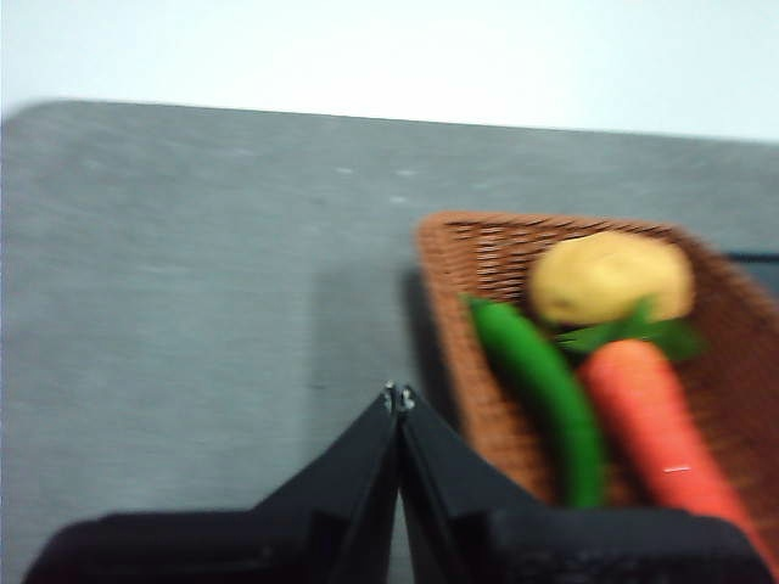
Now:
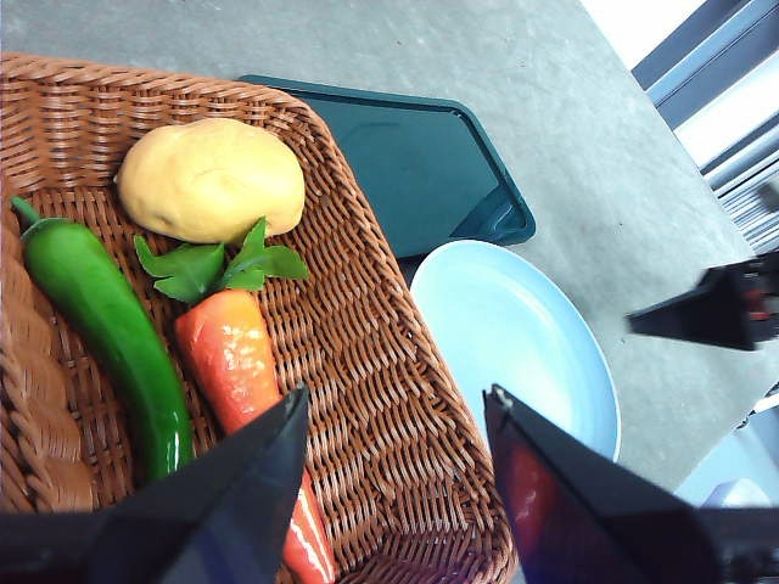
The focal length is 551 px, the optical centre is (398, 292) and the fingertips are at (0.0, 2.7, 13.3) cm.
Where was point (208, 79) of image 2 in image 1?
[589, 217]
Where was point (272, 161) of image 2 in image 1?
[653, 252]
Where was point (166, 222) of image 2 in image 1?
[567, 305]
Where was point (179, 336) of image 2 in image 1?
[586, 377]
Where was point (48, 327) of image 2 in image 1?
[486, 372]
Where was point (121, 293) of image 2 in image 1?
[537, 344]
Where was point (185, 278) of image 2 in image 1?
[588, 338]
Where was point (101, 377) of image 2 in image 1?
[525, 415]
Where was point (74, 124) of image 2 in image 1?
[498, 255]
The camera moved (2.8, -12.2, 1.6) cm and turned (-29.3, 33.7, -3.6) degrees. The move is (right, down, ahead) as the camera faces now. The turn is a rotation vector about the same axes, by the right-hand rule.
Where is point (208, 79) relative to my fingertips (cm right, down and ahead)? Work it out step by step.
In image 1: (589, 217)
Lens distortion: small
Without the rotation = (589, 217) rotated by (29.3, -33.7, 3.6) degrees = (268, -119)
Disparity in y = -119 - 79 = -198 px
Pixels from centre = -119 - 292 = -411 px
Depth = (focal length · move down - pixels from centre · move ahead) / disparity = (551 · (-12.2) - (-411) · 1.6) / (-198) = (-6722.2 - (-657.6)) / (-198) = -6064.6 / (-198) = 30.6 cm
Right of the camera = (x - centre x) · depth / focal length = (208 - 398) · 30.6 / 551 = -10.6 cm
Down from the camera = (y - centre y) · depth / focal length = (79 - 292) · 30.6 / 551 = -11.8 cm
Offset = (right, down, depth) - fingertips = (-10.6, -11.8, 30.6) - (0.0, 2.7, 13.3) = (-10.6, -14.5, 17.3) cm
Is that point where the fingertips would close? no
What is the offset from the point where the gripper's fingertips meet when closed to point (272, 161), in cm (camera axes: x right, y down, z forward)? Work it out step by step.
In image 1: (653, 252)
Lens distortion: small
Without the rotation = (653, 252) rotated by (29.3, -33.7, 3.6) degrees = (330, -52)
Disparity in y = -52 - 161 = -213 px
Pixels from centre = -52 - 292 = -344 px
Depth = (focal length · move down - pixels from centre · move ahead) / disparity = (551 · (-12.2) - (-344) · 1.6) / (-213) = (-6722.2 - (-550.4)) / (-213) = -6171.8 / (-213) = 29.0 cm
Right of the camera = (x - centre x) · depth / focal length = (272 - 398) · 29.0 / 551 = -6.6 cm
Down from the camera = (y - centre y) · depth / focal length = (161 - 292) · 29.0 / 551 = -6.9 cm
Offset = (right, down, depth) - fingertips = (-6.6, -6.9, 29.0) - (0.0, 2.7, 13.3) = (-6.6, -9.6, 15.7) cm
Is that point where the fingertips would close? no
